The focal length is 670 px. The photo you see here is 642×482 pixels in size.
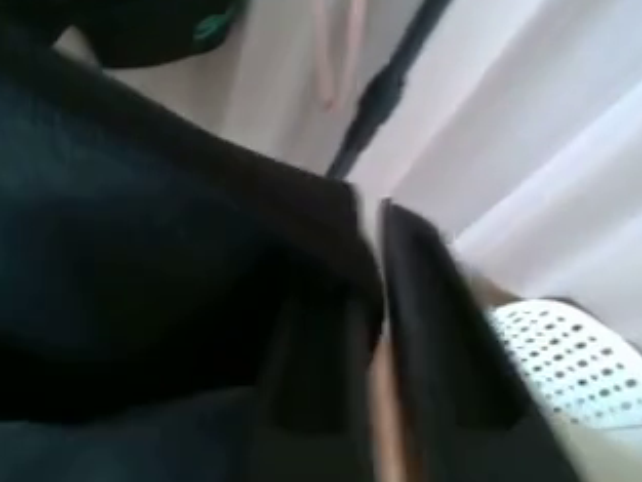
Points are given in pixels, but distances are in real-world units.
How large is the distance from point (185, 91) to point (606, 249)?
26.47 inches

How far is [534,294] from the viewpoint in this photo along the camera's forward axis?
3.759ft

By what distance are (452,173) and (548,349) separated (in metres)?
0.506

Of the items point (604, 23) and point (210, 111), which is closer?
point (604, 23)

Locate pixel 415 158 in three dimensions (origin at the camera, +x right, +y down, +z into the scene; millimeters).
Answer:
(149, -128, 1050)

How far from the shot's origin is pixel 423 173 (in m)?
1.060

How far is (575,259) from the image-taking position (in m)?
1.027

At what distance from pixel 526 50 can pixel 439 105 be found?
5.97 inches

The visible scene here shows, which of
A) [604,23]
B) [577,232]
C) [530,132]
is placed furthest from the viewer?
[577,232]

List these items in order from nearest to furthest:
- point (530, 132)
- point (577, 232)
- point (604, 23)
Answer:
point (604, 23), point (530, 132), point (577, 232)

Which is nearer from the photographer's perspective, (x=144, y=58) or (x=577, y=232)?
(x=144, y=58)

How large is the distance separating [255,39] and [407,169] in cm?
34.7

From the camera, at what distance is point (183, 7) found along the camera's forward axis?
71.2 centimetres

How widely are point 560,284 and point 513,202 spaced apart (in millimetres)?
230

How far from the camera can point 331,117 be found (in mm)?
977

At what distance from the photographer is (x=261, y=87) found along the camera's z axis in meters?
0.944

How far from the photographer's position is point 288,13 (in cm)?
82.8

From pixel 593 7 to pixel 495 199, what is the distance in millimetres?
306

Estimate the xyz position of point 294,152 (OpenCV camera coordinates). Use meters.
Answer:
(-0.043, -0.146, 1.113)

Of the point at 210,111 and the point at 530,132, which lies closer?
the point at 530,132

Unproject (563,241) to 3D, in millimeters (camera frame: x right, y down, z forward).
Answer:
(372, 0, 1025)

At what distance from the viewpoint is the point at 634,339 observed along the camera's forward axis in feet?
3.881

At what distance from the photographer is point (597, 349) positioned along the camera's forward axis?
123.4cm
